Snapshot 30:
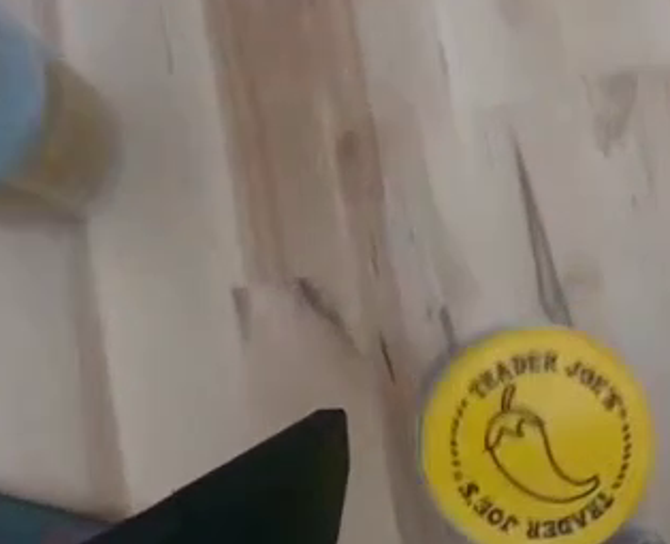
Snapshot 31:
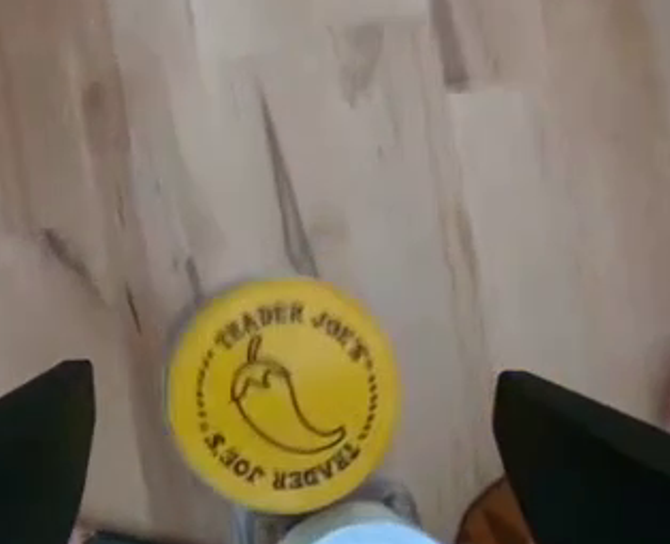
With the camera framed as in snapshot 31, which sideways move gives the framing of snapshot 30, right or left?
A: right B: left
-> B
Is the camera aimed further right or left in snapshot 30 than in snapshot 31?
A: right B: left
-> B
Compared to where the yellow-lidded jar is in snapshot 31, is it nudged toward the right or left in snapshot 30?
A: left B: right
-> B
